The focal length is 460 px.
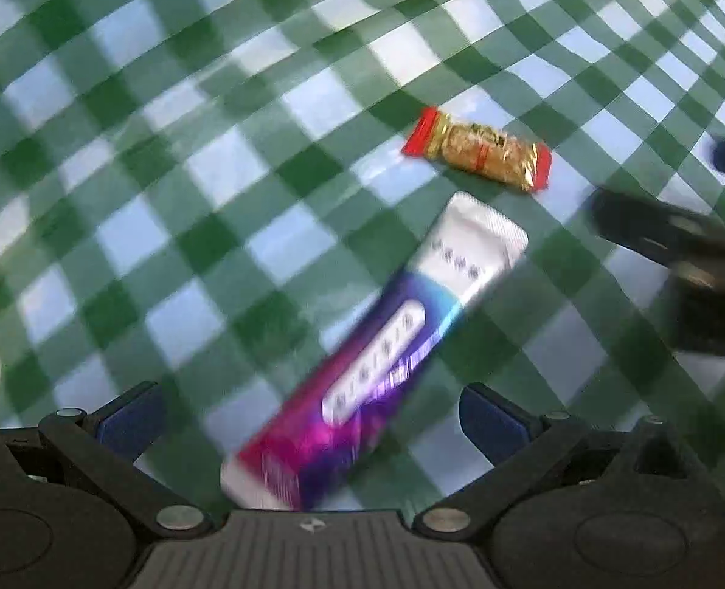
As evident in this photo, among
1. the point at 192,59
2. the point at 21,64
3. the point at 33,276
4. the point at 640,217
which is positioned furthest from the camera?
the point at 192,59

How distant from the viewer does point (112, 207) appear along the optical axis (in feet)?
0.662

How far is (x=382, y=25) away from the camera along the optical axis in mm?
235

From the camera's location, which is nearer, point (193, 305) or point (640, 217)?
point (640, 217)

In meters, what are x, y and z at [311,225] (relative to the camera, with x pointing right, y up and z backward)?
(-0.022, 0.030, -0.197)

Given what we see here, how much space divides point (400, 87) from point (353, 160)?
5.7 centimetres

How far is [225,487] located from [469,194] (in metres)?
0.163

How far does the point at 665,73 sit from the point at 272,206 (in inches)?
11.11

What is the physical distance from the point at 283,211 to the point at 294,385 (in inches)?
3.12

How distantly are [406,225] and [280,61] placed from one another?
12.4 cm

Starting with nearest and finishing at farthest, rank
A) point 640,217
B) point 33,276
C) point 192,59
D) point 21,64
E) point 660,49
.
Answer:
point 640,217 < point 21,64 < point 33,276 < point 192,59 < point 660,49

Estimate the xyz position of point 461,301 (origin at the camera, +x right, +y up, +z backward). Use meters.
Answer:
(0.040, -0.003, -0.180)

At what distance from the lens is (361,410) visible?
16.3cm

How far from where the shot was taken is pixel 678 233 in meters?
0.115

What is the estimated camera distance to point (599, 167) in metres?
0.206

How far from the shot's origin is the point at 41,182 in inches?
7.84

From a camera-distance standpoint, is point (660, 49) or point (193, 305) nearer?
point (193, 305)

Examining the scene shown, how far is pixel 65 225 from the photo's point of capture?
0.648 feet

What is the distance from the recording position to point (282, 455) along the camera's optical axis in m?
0.158

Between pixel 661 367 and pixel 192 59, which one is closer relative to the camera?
pixel 661 367

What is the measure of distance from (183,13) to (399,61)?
12.4cm

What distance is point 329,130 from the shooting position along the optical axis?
0.216m

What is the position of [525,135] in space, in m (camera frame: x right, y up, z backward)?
(0.086, 0.080, -0.213)
